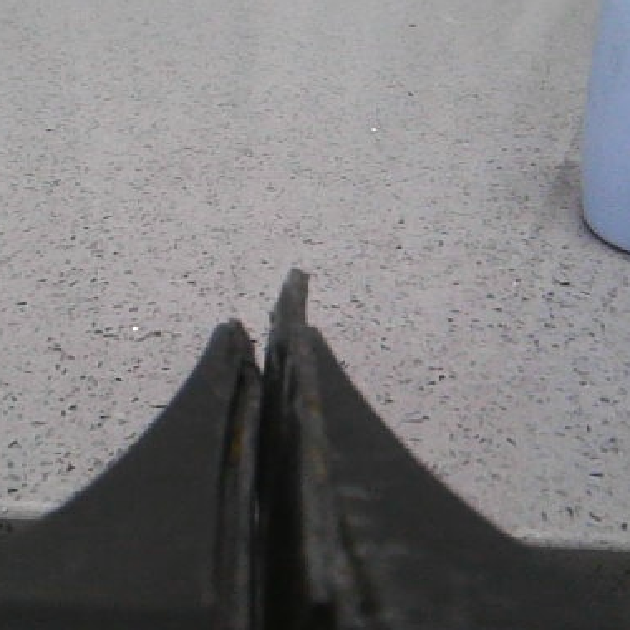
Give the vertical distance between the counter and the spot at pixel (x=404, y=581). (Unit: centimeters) Around 10.1 cm.
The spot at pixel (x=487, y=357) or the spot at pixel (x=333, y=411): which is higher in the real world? The spot at pixel (x=333, y=411).
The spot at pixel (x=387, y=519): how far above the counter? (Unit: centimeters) Around 9.8 cm.
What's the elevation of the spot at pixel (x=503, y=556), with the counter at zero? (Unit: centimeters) Around 9.9 cm.
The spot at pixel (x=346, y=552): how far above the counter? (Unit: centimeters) Around 9.9 cm.
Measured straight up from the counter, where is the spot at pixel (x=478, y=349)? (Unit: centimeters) Around 0.0 cm.
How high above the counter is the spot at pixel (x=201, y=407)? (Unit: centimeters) Around 9.0 cm.
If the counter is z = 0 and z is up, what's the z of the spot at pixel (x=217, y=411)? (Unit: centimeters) Around 9.1 cm.
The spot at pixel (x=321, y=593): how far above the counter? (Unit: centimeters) Around 9.6 cm.
